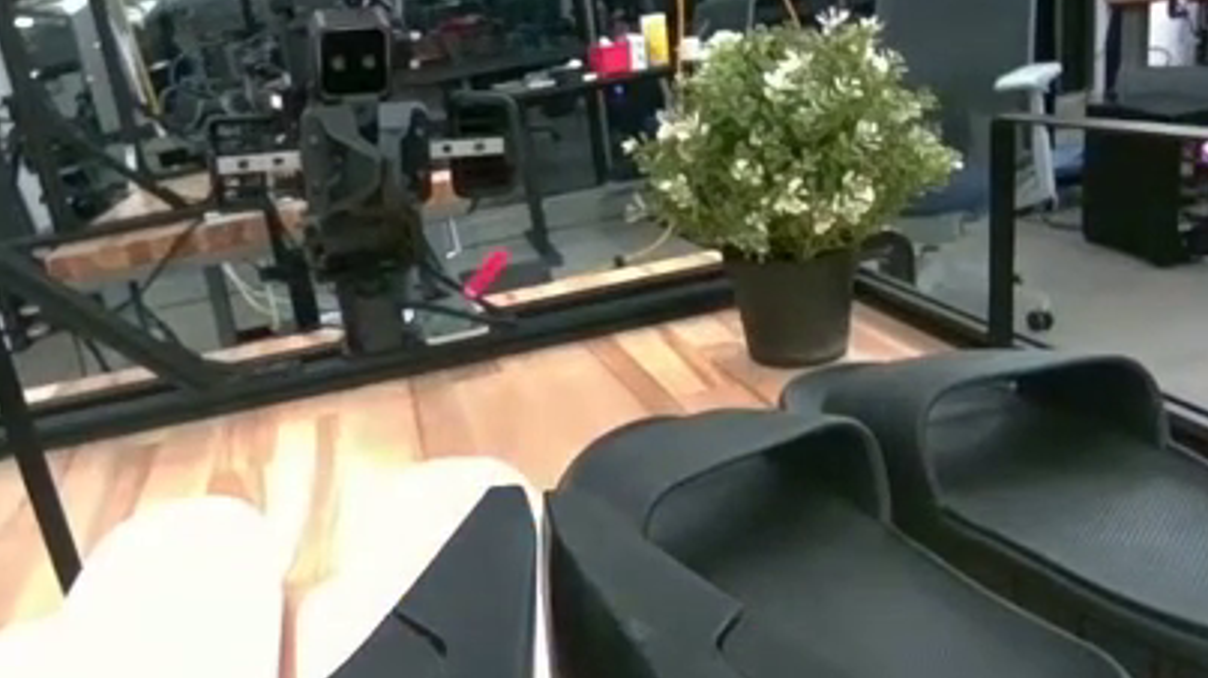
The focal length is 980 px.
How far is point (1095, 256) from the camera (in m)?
3.57
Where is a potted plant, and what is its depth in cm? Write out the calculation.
Pixel: (792, 154)
Edge pixels: (708, 245), (924, 93)
Span in the image = sqrt((924 - 708)^2 + (245 - 93)^2) = 264 px
Real span ≈ 15.2 cm
Distance from the camera = focal length * real span / span in the image = 980 * 15.2 / 264 = 56.4 cm
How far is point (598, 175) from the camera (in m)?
4.89
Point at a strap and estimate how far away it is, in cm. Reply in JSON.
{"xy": [1101, 385], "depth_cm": 36.5}
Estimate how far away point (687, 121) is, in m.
0.62
